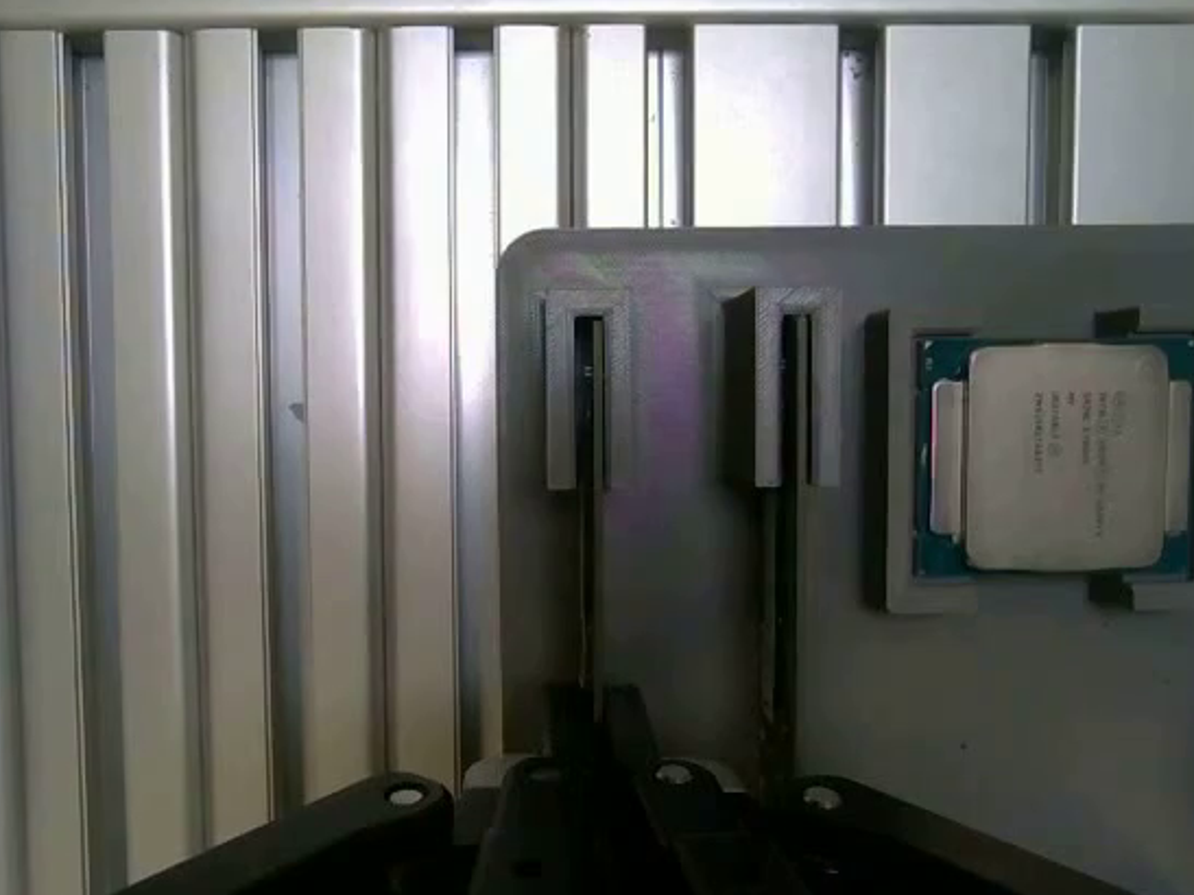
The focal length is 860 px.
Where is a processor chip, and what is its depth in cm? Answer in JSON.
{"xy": [1064, 420], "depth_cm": 15.6}
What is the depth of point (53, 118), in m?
0.18
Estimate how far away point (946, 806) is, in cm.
17.2
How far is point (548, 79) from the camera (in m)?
0.18
